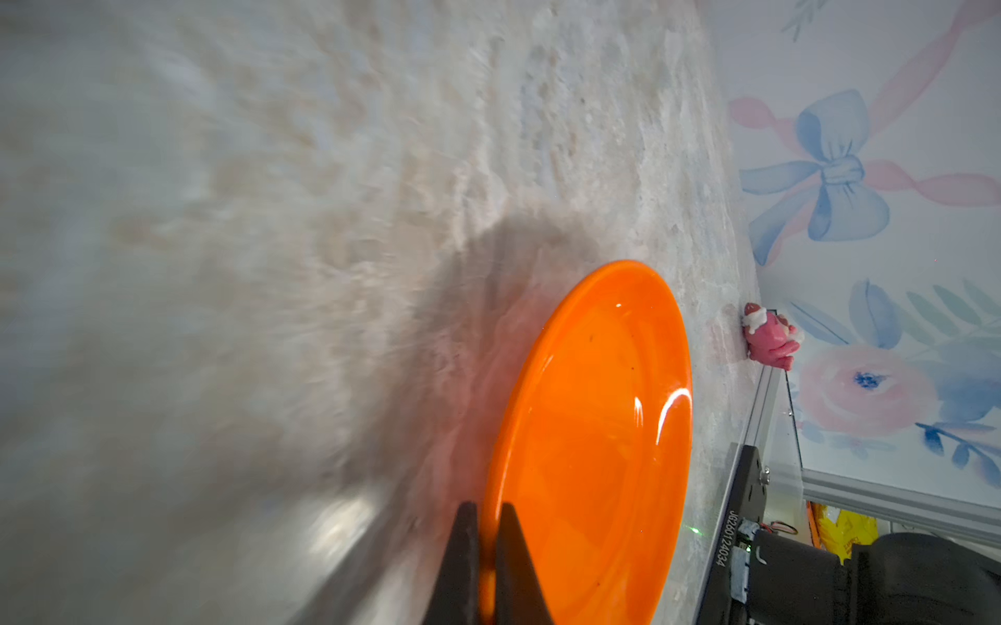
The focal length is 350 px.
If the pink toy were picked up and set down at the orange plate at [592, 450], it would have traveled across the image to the left.
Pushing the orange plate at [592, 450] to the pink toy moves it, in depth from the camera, farther
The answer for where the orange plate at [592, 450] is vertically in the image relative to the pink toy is down.
